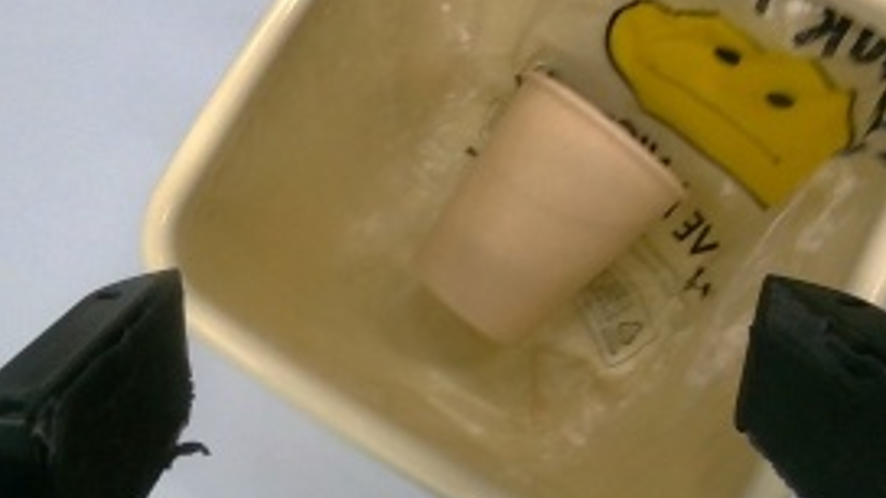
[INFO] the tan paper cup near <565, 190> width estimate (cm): 5.7
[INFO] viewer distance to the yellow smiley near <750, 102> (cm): 22.0
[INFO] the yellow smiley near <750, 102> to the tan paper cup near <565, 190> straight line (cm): 6.2
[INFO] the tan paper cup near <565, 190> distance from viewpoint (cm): 23.2
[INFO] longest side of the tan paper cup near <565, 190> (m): 0.083
